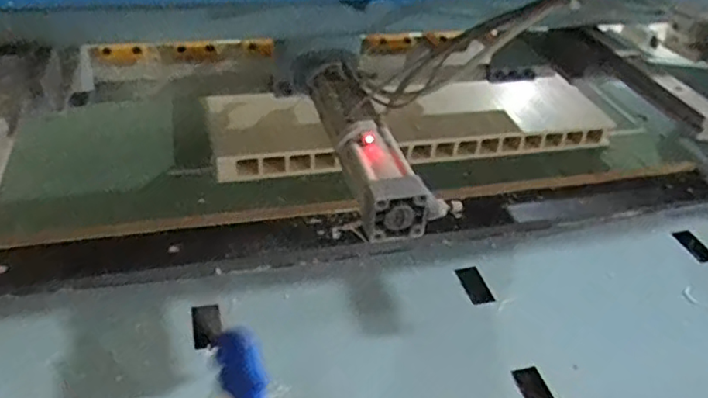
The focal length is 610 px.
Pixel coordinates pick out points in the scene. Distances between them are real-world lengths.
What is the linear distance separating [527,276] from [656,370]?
0.185 meters

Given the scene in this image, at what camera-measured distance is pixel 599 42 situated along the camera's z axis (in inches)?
28.19

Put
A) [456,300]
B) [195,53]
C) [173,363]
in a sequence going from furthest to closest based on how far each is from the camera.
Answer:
[195,53] → [456,300] → [173,363]

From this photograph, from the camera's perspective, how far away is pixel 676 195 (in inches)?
36.88

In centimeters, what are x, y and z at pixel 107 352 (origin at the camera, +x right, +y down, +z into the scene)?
(-26.2, 16.3, 65.0)

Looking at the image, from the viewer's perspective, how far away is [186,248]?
2.560ft

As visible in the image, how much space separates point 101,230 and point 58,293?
0.101 m

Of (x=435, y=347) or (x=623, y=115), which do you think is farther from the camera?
(x=623, y=115)

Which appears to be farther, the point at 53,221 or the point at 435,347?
the point at 53,221

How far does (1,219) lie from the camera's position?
0.762 meters

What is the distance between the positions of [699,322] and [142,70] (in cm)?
77.0

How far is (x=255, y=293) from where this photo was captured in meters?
0.754

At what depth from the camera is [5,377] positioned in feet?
2.014

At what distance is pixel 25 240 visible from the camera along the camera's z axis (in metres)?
0.747

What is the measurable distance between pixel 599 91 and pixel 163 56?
753 millimetres

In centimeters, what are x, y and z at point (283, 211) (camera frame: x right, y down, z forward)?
(-9.7, 1.7, 84.0)

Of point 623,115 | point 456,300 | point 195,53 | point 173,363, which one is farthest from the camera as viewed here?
point 623,115

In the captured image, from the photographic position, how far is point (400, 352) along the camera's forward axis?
0.704 m

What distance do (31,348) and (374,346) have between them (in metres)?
0.369

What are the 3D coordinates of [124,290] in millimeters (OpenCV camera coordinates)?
(-271, 108, 722)

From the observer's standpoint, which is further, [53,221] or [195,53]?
[195,53]

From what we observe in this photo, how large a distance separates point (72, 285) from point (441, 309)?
0.439m

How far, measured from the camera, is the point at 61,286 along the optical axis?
2.358ft
